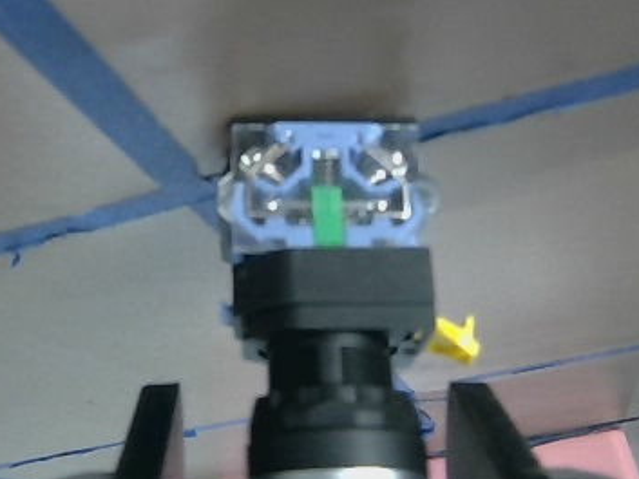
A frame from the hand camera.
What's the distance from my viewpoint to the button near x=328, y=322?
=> The camera sees the button near x=328, y=322 at a depth of 13.4 cm.
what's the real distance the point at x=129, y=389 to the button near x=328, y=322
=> The 3D distance between the point at x=129, y=389 and the button near x=328, y=322 comes to 23.2 cm.
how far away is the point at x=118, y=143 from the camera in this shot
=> From where the picture was taken, the point at x=118, y=143 is about 16.5 cm away.
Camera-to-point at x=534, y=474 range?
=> The image puts the point at x=534, y=474 at a depth of 11.8 cm.
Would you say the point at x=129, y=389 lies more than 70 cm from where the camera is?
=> No.
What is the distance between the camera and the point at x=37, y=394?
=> From the viewpoint of this photo, the point at x=37, y=394 is 33.3 cm away.
